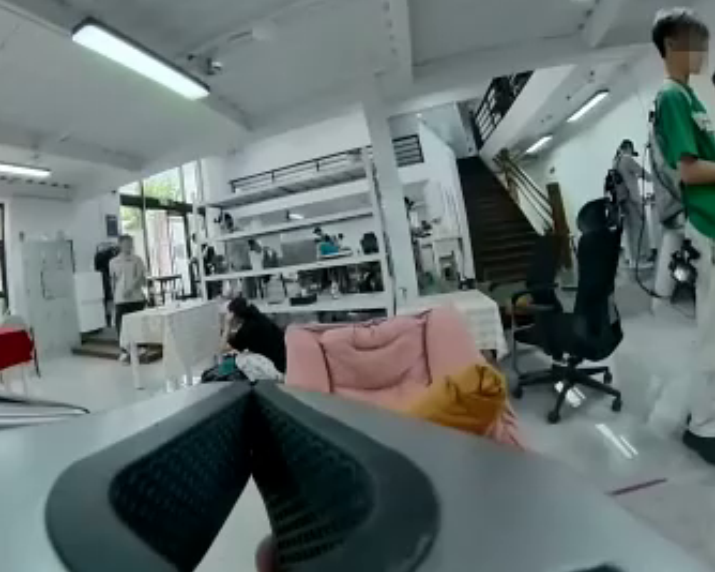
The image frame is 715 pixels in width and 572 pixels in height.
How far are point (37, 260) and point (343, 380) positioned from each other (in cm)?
490.5

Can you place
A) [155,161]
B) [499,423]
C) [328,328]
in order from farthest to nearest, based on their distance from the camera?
[155,161]
[328,328]
[499,423]

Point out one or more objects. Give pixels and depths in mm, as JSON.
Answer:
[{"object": "cushion", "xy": [467, 403], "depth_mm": 680}]

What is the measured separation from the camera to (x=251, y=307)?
8.410 feet

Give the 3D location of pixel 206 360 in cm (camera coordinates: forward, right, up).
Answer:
(291.7, -140.9, -77.3)

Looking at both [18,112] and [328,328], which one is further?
[18,112]

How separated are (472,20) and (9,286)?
6572 mm

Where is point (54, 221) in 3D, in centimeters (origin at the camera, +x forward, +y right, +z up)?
(347.4, -455.6, 82.4)

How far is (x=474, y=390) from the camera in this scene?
0.680 meters

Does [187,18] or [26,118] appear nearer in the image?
[187,18]

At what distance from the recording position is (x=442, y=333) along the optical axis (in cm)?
115.1

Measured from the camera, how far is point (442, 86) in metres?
2.957

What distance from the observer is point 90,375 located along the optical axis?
113.09 inches

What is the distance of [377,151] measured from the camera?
3.100 metres

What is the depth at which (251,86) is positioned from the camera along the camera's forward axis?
2.621m

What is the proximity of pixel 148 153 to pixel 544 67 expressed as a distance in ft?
15.812

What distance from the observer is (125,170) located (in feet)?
10.953

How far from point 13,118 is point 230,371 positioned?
10.648 feet
